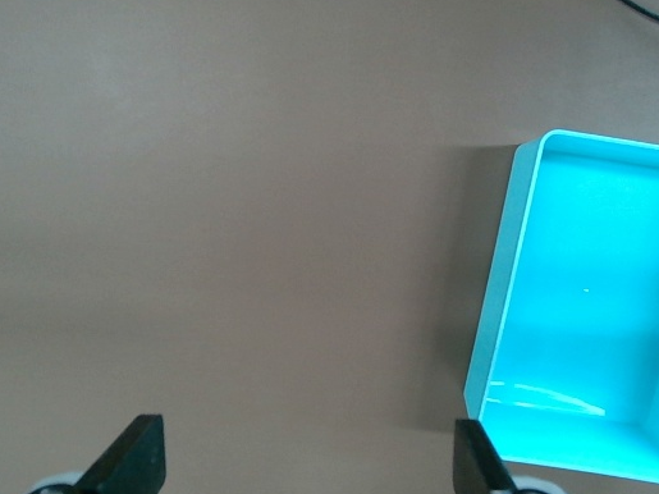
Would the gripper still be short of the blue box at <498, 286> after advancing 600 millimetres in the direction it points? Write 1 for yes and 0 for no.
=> 0
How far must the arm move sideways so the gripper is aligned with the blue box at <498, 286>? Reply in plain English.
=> Seen from the wrist camera, the blue box at <498, 286> is offset from the fingertips by 168 millimetres right.
